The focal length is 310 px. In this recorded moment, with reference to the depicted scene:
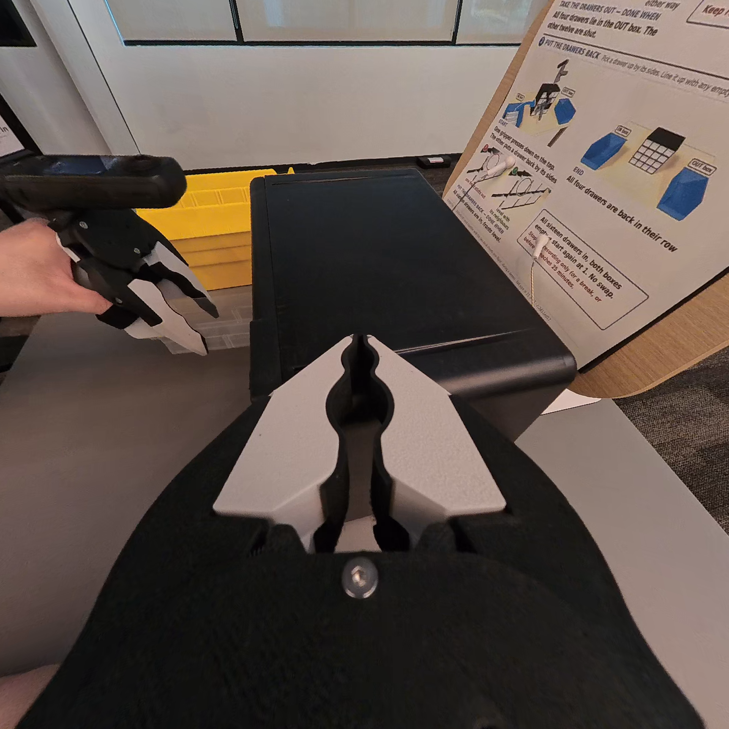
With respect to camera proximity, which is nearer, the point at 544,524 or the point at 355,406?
the point at 544,524

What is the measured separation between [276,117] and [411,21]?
45.56 inches

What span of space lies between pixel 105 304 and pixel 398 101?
3.046m

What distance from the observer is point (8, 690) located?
0.223 meters

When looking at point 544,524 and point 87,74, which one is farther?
point 87,74

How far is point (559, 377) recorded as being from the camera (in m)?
0.154

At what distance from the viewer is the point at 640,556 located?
0.945 ft

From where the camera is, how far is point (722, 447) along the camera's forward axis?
1125 mm

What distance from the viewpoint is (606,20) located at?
0.239 metres

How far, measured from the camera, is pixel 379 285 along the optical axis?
186 mm

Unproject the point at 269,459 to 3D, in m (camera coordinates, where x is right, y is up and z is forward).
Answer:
(-0.023, -0.023, 0.075)

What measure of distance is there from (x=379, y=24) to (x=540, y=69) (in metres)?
2.804

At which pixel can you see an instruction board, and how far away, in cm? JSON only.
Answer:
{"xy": [615, 165], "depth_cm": 22.9}

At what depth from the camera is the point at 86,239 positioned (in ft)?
0.787

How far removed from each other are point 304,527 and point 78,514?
0.366m

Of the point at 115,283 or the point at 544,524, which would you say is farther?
the point at 115,283

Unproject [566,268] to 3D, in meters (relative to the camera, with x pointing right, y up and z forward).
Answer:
(0.169, 0.081, 0.257)

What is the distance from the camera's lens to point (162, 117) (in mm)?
2182

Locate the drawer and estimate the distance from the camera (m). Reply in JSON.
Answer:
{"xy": [224, 319], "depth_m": 0.377}
